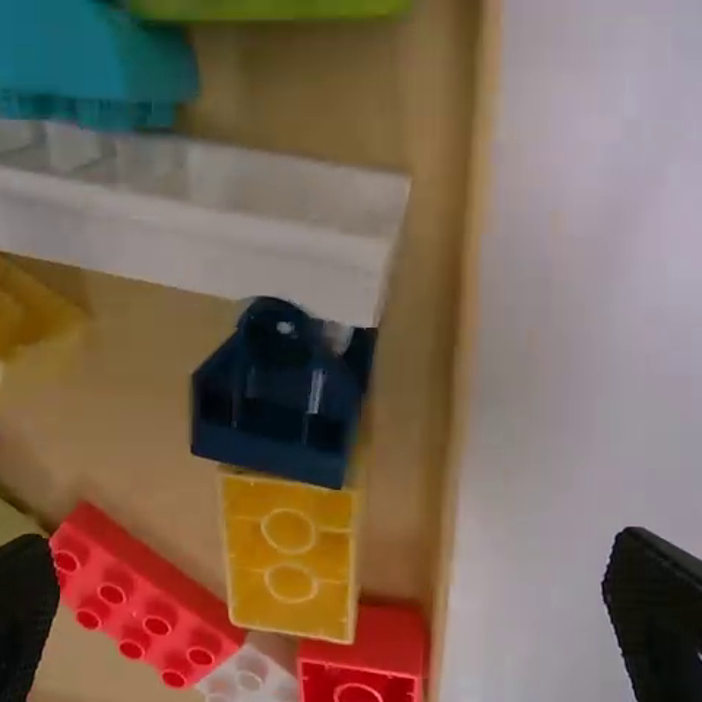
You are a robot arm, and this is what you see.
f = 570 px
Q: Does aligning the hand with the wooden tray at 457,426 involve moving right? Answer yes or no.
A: Yes
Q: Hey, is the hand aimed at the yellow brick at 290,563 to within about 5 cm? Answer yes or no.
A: Yes
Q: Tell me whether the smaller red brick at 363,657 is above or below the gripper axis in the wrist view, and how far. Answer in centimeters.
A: Down 6.3 cm
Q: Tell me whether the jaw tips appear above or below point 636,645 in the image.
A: Above
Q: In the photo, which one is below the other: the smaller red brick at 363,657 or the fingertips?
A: The smaller red brick at 363,657
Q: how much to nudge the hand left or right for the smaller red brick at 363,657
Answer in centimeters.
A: Right 0.8 cm
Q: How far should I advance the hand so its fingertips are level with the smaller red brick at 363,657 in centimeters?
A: 2.8 cm
